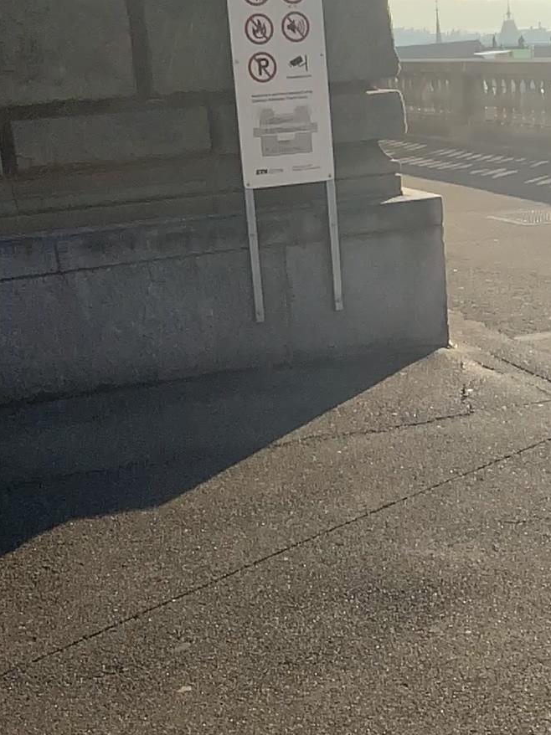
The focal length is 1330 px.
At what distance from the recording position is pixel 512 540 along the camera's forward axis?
4008mm

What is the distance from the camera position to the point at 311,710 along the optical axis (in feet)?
10.2

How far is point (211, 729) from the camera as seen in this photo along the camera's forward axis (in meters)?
3.06

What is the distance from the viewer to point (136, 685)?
3281 mm

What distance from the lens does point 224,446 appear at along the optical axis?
5048 mm

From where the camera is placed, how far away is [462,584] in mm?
3733

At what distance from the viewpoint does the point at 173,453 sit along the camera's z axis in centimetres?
498
